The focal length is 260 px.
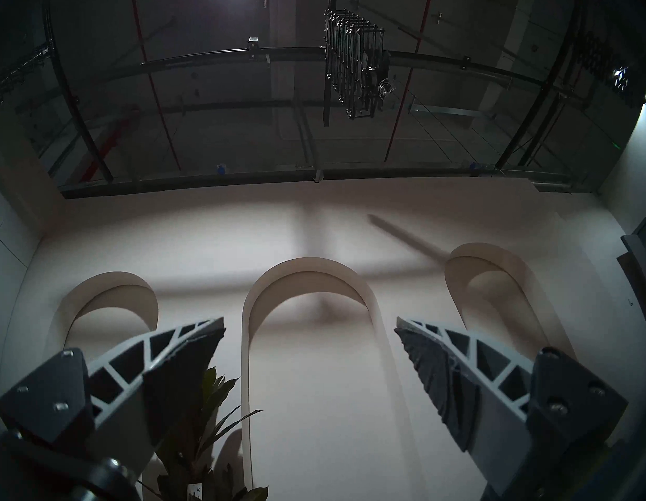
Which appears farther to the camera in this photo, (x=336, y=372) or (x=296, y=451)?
(x=336, y=372)

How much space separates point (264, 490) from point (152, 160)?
14.310 ft

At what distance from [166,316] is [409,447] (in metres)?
1.478

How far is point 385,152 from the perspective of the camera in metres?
4.243

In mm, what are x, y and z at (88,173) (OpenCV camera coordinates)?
(-2978, -985, 2681)

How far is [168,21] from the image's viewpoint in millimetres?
2160

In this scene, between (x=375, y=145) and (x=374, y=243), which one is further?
(x=375, y=145)

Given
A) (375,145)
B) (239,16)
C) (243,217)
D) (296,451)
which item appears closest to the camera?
(296,451)

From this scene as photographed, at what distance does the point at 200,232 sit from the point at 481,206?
92.38 inches

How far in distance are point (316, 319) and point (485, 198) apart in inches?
74.92

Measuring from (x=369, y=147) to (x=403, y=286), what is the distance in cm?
321.0

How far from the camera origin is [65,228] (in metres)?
1.672

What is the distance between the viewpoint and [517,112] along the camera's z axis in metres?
3.829

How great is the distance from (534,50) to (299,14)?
359.6 centimetres

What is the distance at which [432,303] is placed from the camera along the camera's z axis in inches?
60.81

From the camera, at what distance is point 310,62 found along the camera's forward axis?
301.7 centimetres

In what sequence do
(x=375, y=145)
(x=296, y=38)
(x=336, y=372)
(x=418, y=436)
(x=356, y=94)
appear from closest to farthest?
(x=356, y=94) < (x=418, y=436) < (x=336, y=372) < (x=296, y=38) < (x=375, y=145)

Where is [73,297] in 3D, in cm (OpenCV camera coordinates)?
(-166.5, 31.5, 138.7)

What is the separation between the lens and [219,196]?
198.5cm

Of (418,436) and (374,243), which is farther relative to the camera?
(374,243)

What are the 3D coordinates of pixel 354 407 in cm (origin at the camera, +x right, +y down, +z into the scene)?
(17.7, 86.2, 133.4)

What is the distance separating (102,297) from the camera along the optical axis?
155.4 centimetres

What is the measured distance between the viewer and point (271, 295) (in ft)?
5.607
